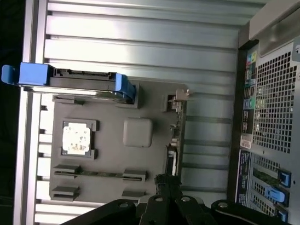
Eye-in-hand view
The gpu at (171, 149) is at a depth of 11.4 in.
Measured from the camera, the point at (177, 73) is 14.2 in away.
In camera coordinates, the point at (48, 200) has a depth of 14.4 in.
